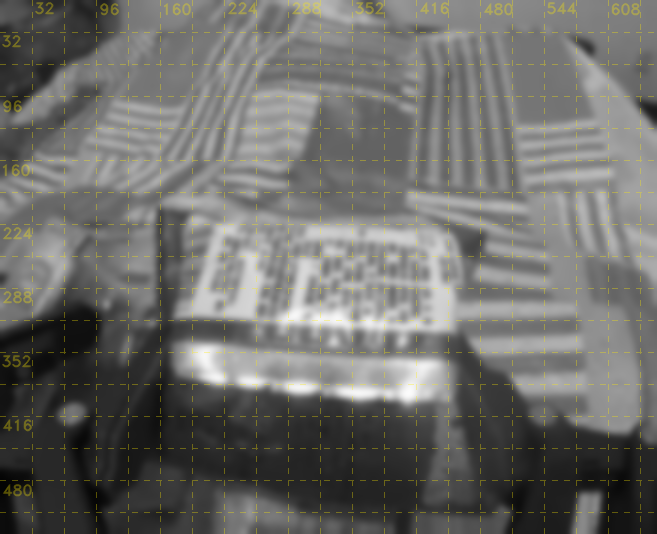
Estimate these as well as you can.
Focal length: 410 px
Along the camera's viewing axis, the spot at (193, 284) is 105 mm out.
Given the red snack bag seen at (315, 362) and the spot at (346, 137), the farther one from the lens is the spot at (346, 137).
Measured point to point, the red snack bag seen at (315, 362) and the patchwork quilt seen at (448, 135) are 394 mm apart.
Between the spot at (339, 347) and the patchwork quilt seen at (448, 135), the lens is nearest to the spot at (339, 347).
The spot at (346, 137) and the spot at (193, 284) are 343 mm apart.
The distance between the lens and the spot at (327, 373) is 89 mm.
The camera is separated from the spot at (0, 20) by 857 mm.
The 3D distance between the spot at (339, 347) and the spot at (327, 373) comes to 6 mm.
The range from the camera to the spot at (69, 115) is 783 mm.
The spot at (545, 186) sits 368 mm from the camera.
